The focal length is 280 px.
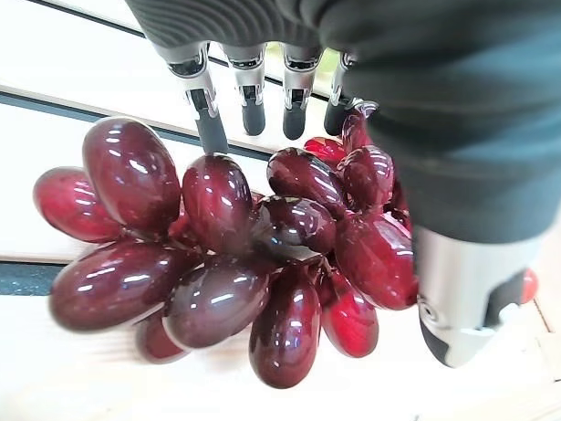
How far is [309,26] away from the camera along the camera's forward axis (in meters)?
0.060

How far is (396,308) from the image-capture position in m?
0.101

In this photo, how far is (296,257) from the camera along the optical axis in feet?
0.329

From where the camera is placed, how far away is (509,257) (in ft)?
0.195

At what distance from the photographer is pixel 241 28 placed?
7.4cm

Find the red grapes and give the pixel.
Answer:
(250, 253)

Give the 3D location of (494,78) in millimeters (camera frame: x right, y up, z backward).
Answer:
(32, 20, -43)

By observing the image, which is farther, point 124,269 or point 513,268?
point 124,269

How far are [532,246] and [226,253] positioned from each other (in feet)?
0.270

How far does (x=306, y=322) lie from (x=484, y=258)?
60mm

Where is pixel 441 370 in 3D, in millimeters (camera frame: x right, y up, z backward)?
(113, -112, -193)

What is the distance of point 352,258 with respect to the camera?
105 millimetres

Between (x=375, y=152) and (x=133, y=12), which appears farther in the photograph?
(x=375, y=152)

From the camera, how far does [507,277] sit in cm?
6.3

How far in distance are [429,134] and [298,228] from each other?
0.178 feet

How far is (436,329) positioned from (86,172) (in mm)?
120

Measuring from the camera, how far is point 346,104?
155mm

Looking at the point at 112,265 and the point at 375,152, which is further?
the point at 375,152
